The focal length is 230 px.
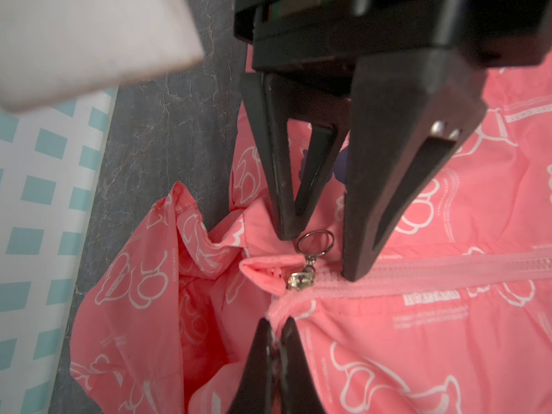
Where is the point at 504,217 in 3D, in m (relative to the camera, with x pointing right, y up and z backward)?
(0.138, -0.006, -0.141)

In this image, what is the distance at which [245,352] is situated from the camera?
162 mm

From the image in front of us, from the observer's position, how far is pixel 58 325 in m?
0.317

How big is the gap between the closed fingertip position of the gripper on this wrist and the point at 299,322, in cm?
2.2

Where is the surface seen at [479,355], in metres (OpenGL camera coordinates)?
(0.108, -0.074, -0.126)

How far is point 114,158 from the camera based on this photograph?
0.315m

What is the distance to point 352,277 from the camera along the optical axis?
108 mm

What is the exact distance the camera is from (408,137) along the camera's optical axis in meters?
0.065

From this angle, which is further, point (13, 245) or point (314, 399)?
point (13, 245)

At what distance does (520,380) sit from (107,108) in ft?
1.617

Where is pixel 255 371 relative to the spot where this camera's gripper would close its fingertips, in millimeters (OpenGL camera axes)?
(-5, 4, 28)

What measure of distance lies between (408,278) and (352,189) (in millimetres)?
70

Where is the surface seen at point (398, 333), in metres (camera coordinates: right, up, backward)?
(0.062, -0.060, -0.120)

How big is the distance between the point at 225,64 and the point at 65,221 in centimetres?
30.6

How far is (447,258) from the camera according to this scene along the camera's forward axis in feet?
0.423

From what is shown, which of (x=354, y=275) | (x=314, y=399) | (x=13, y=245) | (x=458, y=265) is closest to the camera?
(x=314, y=399)

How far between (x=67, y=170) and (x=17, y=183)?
57 mm

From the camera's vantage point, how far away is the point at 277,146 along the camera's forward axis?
0.347 ft

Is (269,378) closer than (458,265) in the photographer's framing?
Yes

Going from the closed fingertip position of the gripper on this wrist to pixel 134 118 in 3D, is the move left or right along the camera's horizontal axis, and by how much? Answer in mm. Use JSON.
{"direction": "left", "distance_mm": 198}

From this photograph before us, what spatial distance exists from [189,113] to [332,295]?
271 millimetres

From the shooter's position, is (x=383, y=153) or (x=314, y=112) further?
(x=314, y=112)

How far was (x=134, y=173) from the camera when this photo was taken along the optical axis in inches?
11.79

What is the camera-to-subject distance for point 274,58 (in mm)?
90

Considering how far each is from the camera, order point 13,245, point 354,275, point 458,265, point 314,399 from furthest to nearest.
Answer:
point 13,245, point 458,265, point 354,275, point 314,399

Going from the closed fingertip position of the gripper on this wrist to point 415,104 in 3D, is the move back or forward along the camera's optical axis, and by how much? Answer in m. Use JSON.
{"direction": "back", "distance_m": 0.036}

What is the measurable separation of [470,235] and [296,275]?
0.106 m
